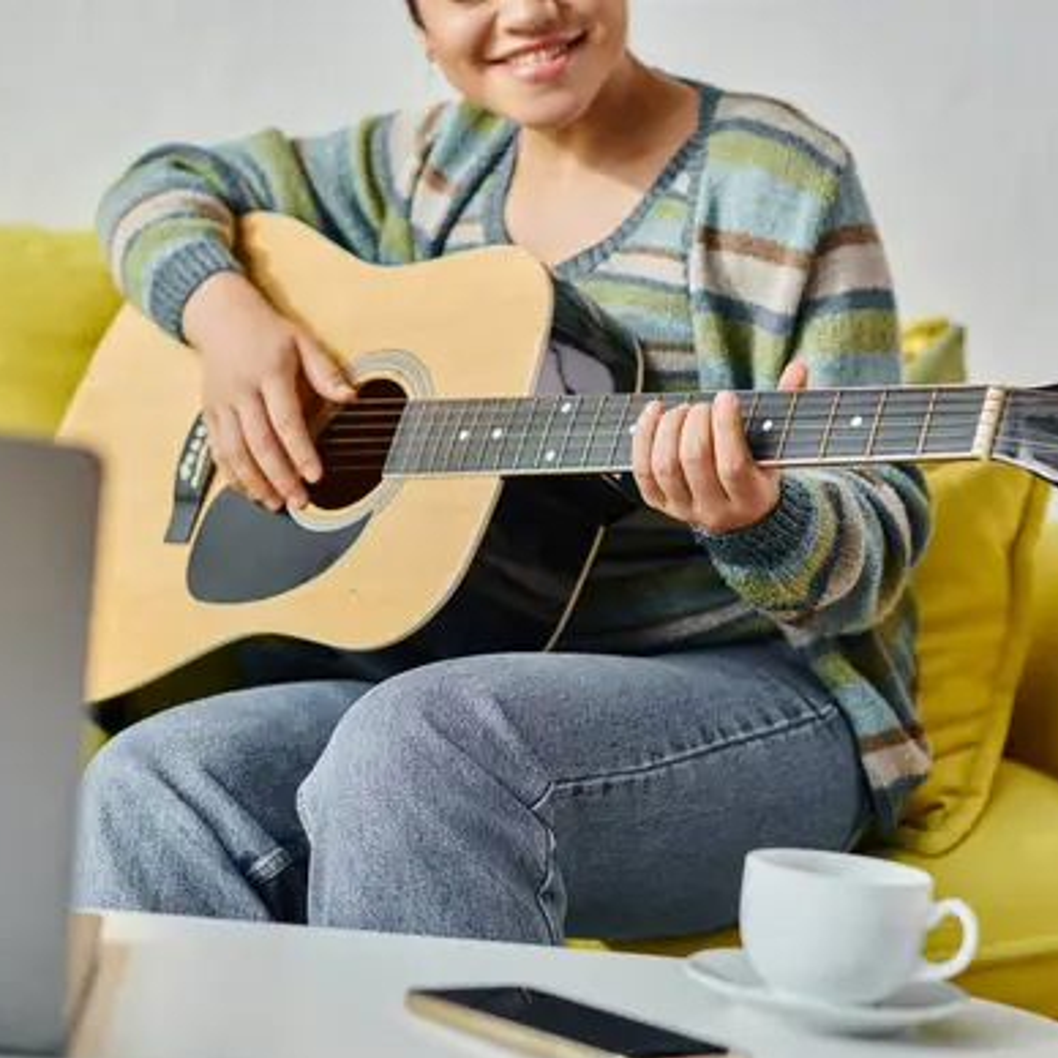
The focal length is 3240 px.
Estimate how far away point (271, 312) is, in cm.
263.8
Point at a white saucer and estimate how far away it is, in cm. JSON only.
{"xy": [819, 1013], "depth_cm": 179.4}
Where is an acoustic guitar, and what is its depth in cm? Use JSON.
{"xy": [552, 464], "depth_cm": 238.9}
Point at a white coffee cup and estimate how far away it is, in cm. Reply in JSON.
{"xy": [843, 925], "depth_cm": 180.5}
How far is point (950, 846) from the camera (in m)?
2.573
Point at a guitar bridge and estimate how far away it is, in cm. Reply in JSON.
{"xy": [189, 484], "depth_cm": 260.6}
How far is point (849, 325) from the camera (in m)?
2.515
